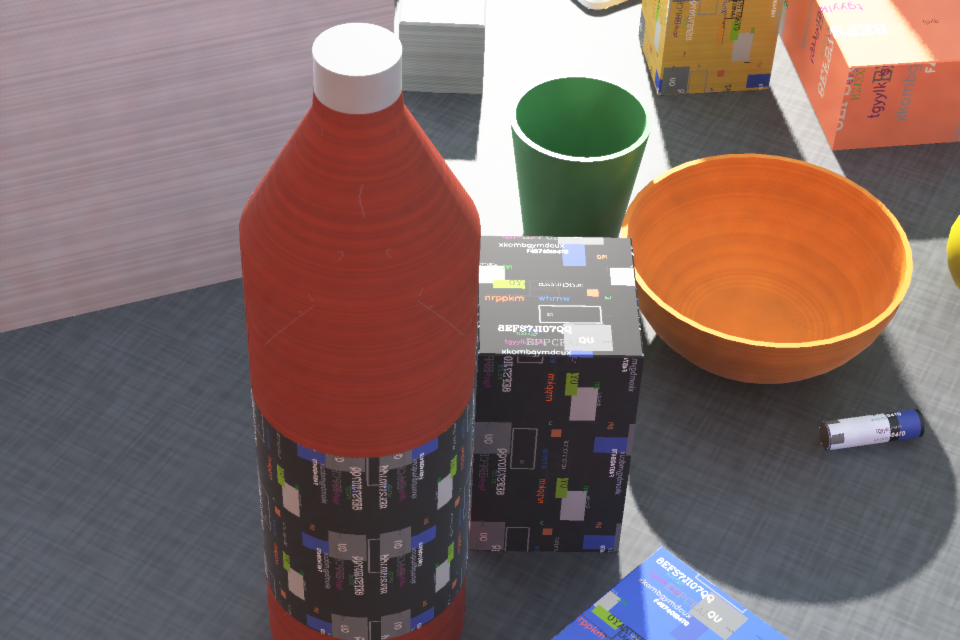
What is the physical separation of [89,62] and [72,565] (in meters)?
0.234

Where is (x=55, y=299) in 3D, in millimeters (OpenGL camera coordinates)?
(-220, 11, -952)

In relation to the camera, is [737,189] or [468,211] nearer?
[468,211]

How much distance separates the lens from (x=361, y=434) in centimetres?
68.3

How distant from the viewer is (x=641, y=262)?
0.960 m

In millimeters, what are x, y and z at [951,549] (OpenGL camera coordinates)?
(223, -108, -869)

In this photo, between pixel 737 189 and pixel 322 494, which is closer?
pixel 322 494

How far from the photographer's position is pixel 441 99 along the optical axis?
43.60 inches

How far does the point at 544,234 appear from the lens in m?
0.993

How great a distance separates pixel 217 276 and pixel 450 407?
1.043 ft

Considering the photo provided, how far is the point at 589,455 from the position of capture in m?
0.813

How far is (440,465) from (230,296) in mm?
296

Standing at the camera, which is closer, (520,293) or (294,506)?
(294,506)

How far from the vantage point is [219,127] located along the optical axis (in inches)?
36.06

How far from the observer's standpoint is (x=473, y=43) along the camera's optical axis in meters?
1.084

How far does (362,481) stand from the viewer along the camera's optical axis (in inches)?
27.62

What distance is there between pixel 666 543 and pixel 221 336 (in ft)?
0.848
